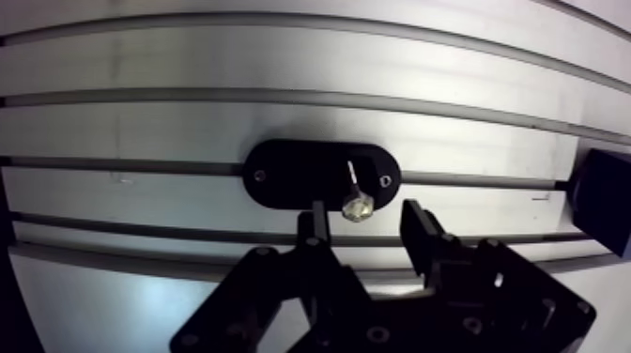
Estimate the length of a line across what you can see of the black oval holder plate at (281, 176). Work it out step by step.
Real size ~ 10.5 cm
Edges: (240, 172), (400, 179)
Size in the image = sqrt((400 - 240)**2 + (179 - 172)**2) = 160 px
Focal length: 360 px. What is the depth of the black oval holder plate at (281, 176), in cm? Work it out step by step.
Distance from the camera = focal length * real size / size in the image = 360 * 10.5 / 160 = 23.6 cm
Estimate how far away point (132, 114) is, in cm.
22.3
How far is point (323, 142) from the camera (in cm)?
23.0
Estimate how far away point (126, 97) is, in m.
0.224
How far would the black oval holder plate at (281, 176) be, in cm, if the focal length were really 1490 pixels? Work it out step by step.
Distance from the camera = focal length * real size / size in the image = 1490 * 10.5 / 160 = 97.8 cm
